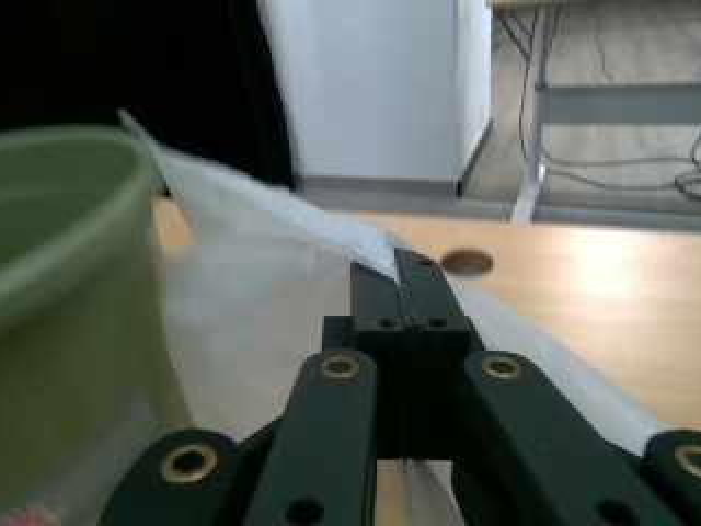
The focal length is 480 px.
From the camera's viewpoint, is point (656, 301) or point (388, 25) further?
point (388, 25)

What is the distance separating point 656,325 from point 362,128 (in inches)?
64.56

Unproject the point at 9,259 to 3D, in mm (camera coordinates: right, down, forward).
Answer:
(-203, -2, 281)

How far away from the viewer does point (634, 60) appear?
3070 millimetres

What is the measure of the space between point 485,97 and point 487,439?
237.4 centimetres

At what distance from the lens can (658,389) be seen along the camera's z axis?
0.997ft

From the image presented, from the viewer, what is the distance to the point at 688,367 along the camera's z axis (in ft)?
1.03

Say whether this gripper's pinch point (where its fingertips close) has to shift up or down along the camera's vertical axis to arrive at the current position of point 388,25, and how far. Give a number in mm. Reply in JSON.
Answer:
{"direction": "up", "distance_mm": 827}

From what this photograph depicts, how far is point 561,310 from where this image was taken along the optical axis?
1.241 feet

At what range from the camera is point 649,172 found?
1852 millimetres

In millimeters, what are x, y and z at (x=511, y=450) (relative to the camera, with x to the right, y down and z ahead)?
(19, 22, 55)

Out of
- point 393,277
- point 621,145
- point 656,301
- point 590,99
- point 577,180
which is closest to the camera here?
point 393,277

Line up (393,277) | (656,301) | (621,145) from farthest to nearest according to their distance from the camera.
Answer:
(621,145) → (656,301) → (393,277)

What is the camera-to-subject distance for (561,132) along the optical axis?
231.0cm

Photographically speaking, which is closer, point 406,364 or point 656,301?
point 406,364

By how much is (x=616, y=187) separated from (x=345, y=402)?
2024mm

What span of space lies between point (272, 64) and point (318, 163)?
42.6 centimetres

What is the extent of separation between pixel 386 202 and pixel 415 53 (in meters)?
0.56

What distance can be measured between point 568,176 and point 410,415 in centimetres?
206.5

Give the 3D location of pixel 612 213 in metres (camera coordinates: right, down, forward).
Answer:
(0.906, -0.171, 1.644)

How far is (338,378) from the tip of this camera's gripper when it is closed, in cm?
4.6

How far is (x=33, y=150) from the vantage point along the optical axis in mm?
261

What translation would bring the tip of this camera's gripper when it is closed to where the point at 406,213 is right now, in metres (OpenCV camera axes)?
(0.205, -0.196, 1.721)

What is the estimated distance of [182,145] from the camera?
61.77 inches

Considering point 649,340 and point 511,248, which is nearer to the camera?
point 649,340

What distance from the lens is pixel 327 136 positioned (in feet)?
6.35

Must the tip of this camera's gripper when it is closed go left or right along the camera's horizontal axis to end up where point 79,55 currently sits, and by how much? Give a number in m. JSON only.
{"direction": "left", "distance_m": 0.733}
